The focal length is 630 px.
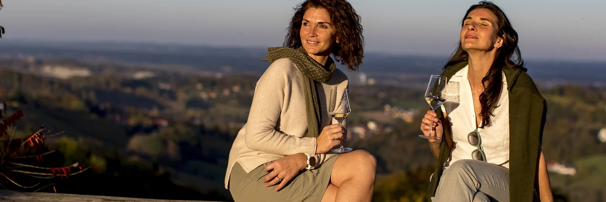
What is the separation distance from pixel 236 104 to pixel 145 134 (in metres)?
10.8

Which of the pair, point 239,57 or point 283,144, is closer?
point 283,144

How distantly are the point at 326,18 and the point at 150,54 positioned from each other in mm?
55758

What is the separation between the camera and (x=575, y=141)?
1651cm

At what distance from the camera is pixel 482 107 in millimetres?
3421

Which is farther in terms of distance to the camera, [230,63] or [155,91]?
[230,63]

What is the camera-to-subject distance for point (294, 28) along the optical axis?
3.67 metres

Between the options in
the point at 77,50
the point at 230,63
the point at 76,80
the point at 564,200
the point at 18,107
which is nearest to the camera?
the point at 564,200

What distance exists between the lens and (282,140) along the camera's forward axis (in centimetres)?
324

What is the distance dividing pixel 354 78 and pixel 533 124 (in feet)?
98.9

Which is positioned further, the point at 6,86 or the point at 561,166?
the point at 6,86

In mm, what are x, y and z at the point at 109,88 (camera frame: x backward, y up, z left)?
(-29154, 582, 8861)

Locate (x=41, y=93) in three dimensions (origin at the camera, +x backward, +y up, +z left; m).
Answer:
(-22.19, 0.27, 9.09)

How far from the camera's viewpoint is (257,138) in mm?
3214

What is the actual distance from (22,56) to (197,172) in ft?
116

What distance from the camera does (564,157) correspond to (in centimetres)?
1582

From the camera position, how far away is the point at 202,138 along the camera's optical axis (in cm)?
1889

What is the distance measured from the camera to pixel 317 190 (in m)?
3.25

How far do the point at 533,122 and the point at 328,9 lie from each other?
1.26 m

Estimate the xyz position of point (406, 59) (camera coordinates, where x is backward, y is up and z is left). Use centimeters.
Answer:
(-4637, 305, -769)

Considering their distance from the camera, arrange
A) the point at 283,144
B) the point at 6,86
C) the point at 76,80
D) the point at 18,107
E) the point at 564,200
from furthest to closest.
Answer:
1. the point at 76,80
2. the point at 6,86
3. the point at 18,107
4. the point at 564,200
5. the point at 283,144

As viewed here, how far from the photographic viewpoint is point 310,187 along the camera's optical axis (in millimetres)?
3241

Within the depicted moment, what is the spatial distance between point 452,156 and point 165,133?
15.1 metres
